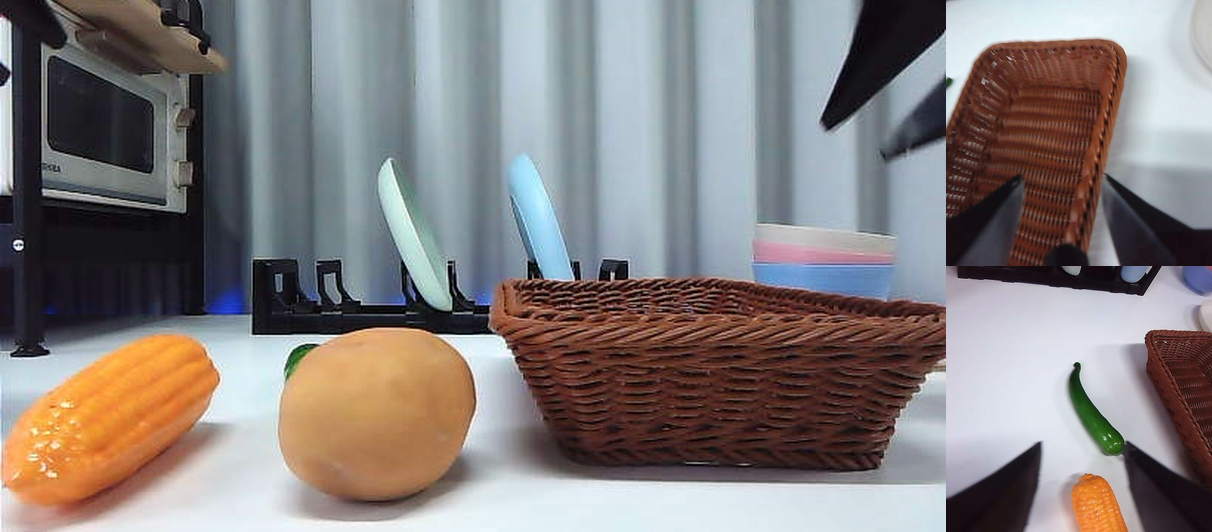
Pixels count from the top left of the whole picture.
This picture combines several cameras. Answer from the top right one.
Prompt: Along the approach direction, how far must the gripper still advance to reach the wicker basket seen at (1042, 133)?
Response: Around 19.3 cm

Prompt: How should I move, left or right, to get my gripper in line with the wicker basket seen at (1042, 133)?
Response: Left

